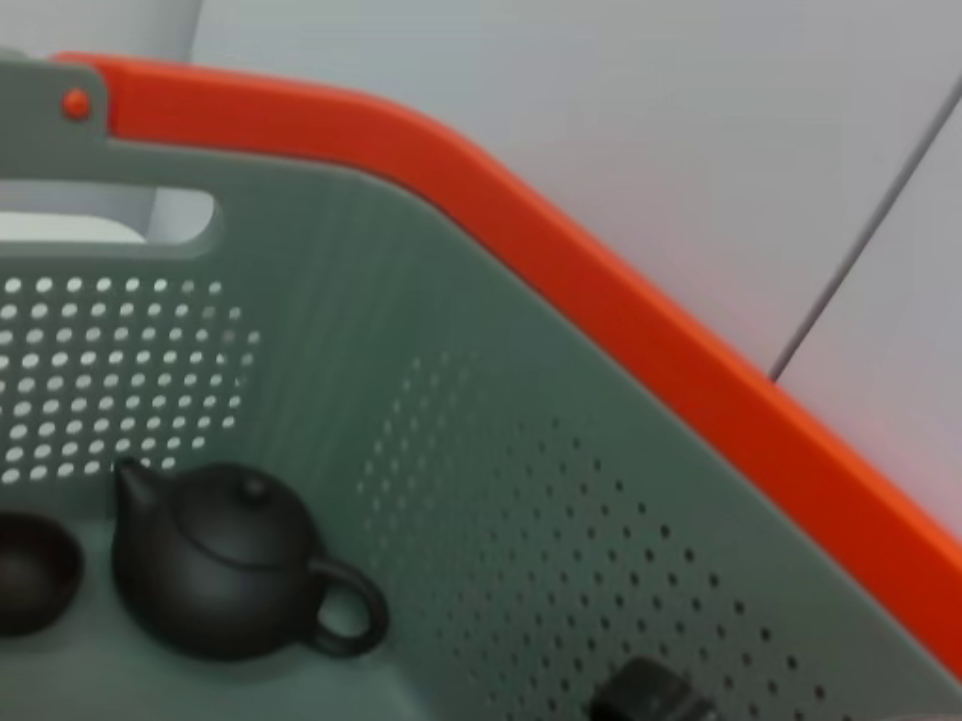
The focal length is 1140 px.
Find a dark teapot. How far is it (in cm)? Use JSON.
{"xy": [228, 567], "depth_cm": 39.4}
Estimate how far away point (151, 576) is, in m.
0.394
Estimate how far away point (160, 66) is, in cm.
35.1
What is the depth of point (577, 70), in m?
0.402
